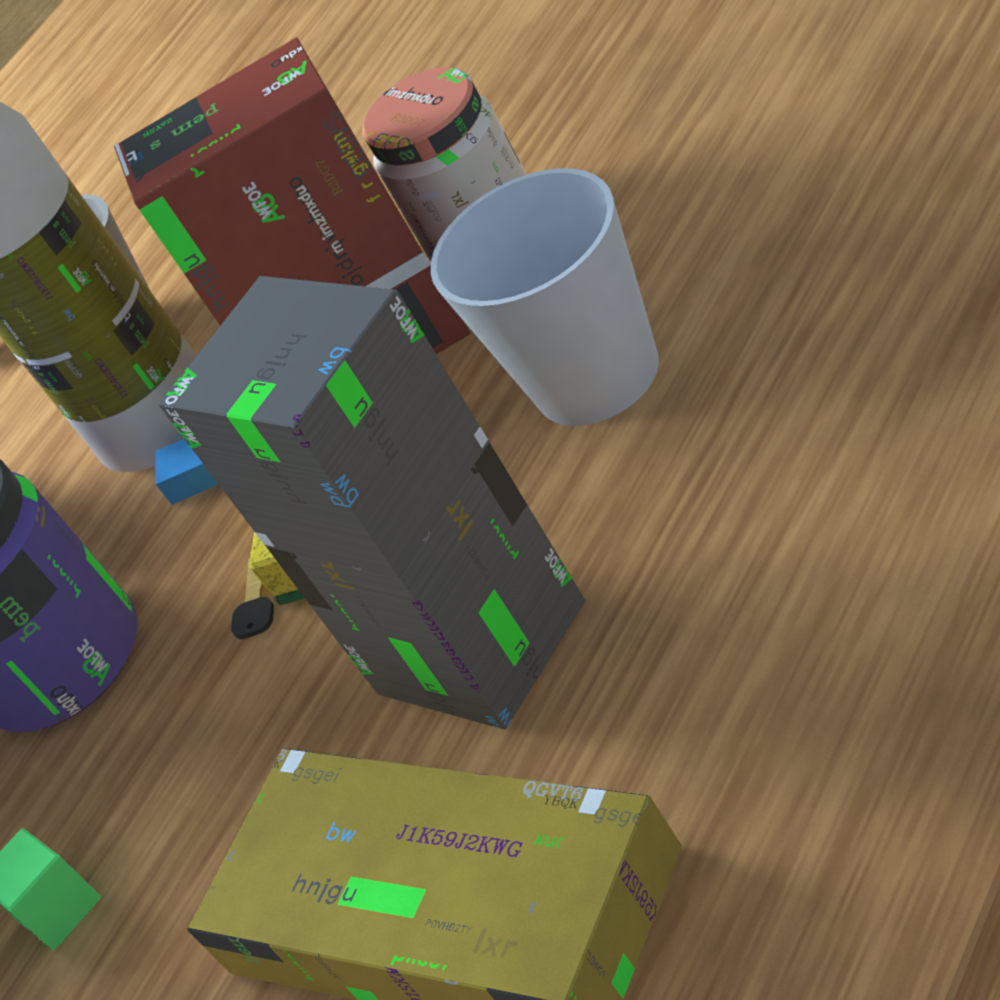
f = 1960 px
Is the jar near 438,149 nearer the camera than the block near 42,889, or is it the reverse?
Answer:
the block
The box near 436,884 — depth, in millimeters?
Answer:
about 728 mm
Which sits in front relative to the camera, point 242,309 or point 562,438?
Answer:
point 242,309
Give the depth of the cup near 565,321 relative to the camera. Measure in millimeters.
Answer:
about 866 mm
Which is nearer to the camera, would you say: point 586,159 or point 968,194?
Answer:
point 968,194
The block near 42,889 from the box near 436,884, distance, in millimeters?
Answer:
about 194 mm
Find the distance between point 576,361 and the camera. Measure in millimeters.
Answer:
about 887 mm
